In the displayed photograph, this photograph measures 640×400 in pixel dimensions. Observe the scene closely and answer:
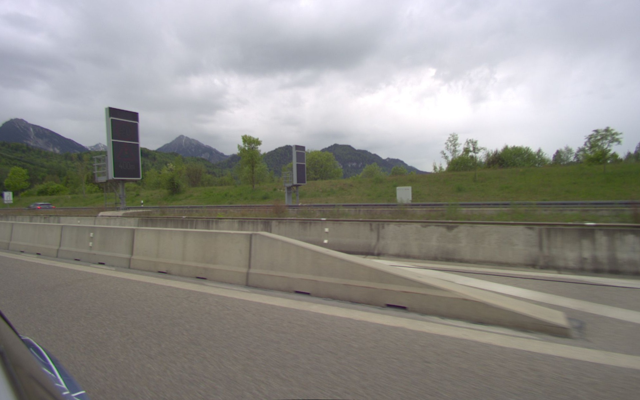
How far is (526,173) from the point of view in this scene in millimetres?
31099

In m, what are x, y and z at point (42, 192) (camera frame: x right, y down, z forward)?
(-61.48, -1.41, 75.09)

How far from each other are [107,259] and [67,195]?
77032 millimetres

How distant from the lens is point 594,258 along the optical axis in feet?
20.7

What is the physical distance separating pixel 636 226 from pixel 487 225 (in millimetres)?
2505

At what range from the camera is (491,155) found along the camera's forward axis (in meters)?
42.6

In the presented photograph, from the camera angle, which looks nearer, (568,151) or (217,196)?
(217,196)

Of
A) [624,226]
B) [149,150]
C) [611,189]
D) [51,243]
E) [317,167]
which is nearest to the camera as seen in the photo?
[624,226]

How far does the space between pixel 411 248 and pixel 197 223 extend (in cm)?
766

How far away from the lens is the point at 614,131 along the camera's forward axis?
90.1ft

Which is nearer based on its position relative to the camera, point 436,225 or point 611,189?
point 436,225

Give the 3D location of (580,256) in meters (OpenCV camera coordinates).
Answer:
(5.12, 1.08, 6.43)

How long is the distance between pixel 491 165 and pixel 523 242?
3867 cm

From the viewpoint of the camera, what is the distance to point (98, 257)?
26.4ft

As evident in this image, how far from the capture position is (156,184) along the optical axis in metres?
56.0

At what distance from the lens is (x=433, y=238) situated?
7.88 meters

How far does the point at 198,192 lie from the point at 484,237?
4410cm

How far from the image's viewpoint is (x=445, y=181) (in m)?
32.4

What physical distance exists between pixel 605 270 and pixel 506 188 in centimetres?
2388

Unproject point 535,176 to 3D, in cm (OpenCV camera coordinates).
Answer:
(1989, -201, 3006)

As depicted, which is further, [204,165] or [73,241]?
[204,165]

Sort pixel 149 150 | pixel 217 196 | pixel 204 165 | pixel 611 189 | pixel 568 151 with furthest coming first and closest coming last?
pixel 568 151 > pixel 204 165 > pixel 217 196 > pixel 611 189 > pixel 149 150

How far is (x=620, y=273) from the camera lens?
19.8 ft
